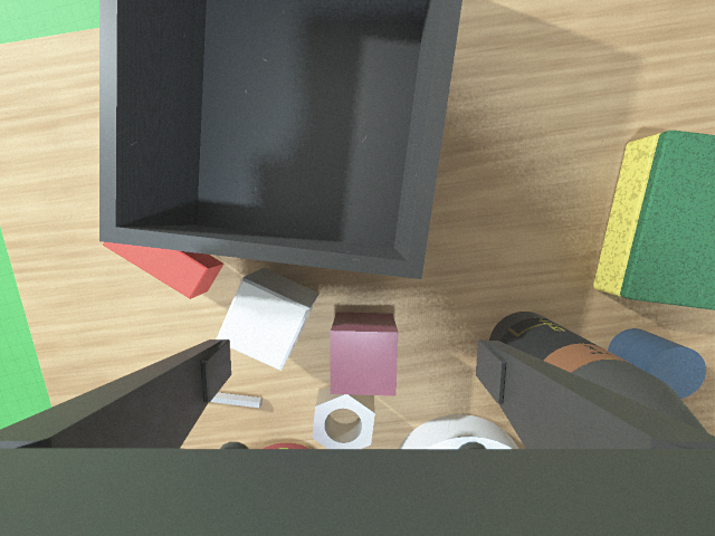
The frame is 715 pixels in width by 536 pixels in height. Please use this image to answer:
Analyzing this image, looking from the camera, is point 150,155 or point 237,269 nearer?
point 150,155

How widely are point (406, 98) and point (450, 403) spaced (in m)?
0.20

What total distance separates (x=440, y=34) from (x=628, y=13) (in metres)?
0.15

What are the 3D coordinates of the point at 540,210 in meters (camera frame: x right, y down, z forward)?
(0.116, -0.037, 0.207)

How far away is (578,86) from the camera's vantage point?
19.6 centimetres

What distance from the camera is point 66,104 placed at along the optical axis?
205 mm

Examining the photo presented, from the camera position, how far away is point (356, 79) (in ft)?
0.64

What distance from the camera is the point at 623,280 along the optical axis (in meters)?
0.19

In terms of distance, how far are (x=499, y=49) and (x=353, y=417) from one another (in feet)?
0.84

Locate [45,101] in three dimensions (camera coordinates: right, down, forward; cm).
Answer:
(-19.7, -10.5, 20.5)

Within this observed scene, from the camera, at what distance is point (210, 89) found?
0.20 meters

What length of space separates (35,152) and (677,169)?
0.38 metres

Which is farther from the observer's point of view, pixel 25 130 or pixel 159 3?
pixel 25 130

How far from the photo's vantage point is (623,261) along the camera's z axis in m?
0.19

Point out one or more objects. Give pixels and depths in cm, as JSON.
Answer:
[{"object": "cube", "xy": [267, 316], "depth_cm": 18.0}, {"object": "cylinder", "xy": [661, 360], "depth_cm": 18.6}, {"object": "bin", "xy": [275, 127], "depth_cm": 20.1}, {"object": "nut", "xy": [342, 431], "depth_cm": 22.3}, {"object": "sponge", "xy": [663, 222], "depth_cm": 17.8}, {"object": "block", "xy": [363, 354], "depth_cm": 18.4}]

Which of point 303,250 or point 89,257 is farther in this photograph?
point 89,257

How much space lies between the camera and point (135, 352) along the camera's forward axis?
228 mm

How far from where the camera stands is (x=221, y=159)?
205 millimetres
